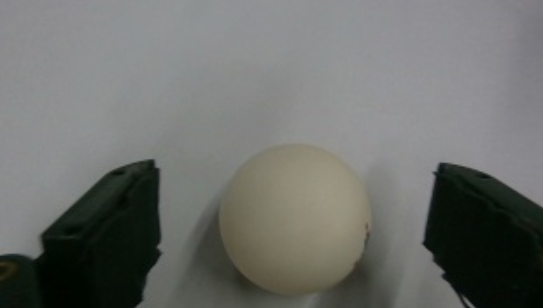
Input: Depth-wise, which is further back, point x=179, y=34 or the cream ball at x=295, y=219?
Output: Point x=179, y=34 is further away.
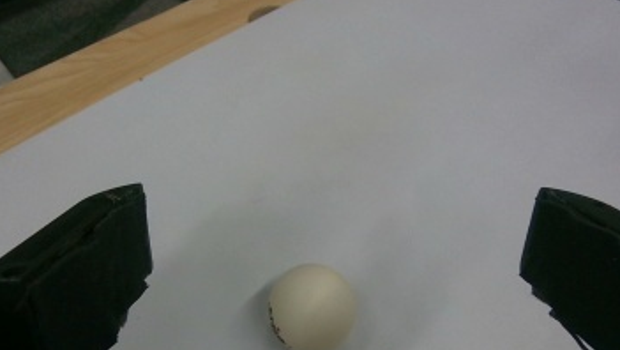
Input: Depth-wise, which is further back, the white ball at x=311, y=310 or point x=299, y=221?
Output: Point x=299, y=221 is further away.
